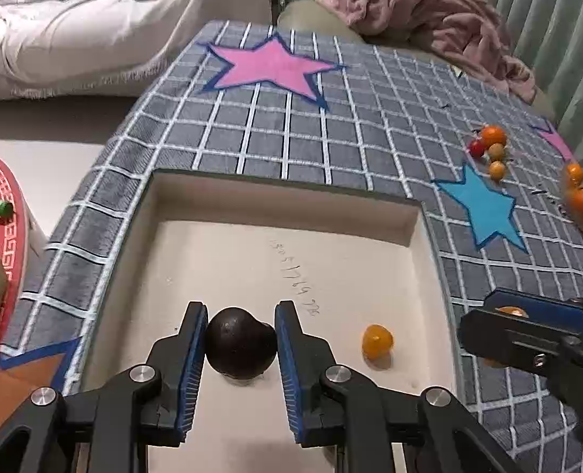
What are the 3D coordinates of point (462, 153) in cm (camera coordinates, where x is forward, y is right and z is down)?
(37.0, 22.0, -10.2)

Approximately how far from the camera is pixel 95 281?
0.20 m

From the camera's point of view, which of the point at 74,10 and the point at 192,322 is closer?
the point at 192,322

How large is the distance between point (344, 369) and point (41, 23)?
1.34 m

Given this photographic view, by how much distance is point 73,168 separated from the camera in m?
0.94

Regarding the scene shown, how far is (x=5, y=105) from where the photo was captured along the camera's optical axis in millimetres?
1051

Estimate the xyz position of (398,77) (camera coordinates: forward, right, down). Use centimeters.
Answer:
(47.0, 18.0, -25.1)

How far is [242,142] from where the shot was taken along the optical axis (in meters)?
0.30

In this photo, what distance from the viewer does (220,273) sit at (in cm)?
21.5

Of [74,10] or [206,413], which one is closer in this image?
[206,413]

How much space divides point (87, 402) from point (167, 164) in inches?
9.43

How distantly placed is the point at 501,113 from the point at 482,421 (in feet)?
1.77

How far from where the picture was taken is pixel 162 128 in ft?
0.98

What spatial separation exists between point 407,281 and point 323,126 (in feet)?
0.62

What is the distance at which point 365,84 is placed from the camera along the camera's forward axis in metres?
0.43

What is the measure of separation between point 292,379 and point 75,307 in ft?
0.56

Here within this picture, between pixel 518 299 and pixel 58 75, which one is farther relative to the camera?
pixel 58 75

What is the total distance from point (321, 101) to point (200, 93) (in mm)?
145

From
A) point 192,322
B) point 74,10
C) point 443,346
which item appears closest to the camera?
point 192,322

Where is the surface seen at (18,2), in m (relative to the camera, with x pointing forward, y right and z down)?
(0.902, -1.323, -1.206)

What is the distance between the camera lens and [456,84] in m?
0.51

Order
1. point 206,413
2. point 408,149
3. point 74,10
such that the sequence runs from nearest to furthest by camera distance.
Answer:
point 206,413 < point 408,149 < point 74,10

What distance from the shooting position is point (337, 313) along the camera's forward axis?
0.21 meters
